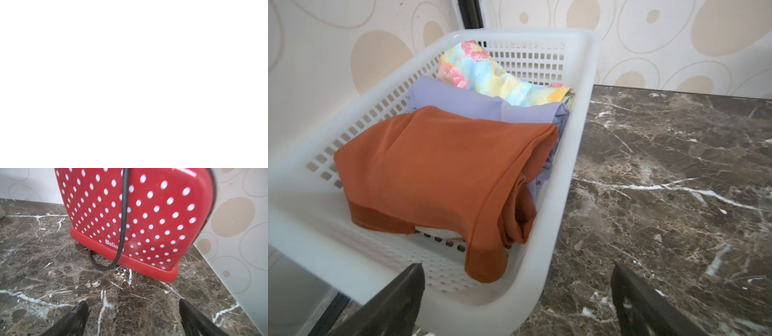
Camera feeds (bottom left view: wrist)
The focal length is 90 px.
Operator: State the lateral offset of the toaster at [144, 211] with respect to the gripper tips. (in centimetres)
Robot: right: 1.4
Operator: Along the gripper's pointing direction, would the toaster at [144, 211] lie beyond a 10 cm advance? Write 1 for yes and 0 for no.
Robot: 0
